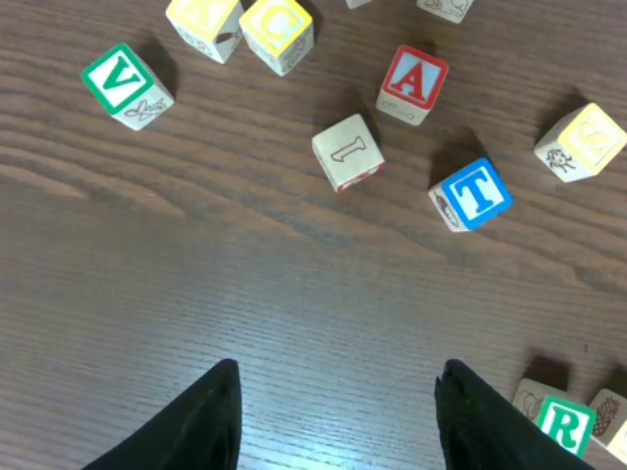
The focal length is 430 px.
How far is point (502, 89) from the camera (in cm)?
25.9
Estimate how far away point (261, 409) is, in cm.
25.4
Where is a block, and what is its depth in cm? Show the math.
Pixel: (128, 90)
Edge pixels: (103, 107), (149, 70)
Apparent size = √((149 - 103)² + (107 - 70)²) = 59 px
Real size ≈ 3.1 cm
Depth = focal length · real size / apparent size = 430 · 3.1 / 59 = 22.6 cm
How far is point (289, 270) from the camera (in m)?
0.255
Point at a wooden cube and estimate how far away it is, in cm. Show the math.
Pixel: (346, 149)
Edge pixels: (333, 125), (362, 180)
Apparent size = √((362 - 333)² + (180 - 125)²) = 62 px
Real size ≈ 3.3 cm
Depth = focal length · real size / apparent size = 430 · 3.3 / 62 = 22.9 cm
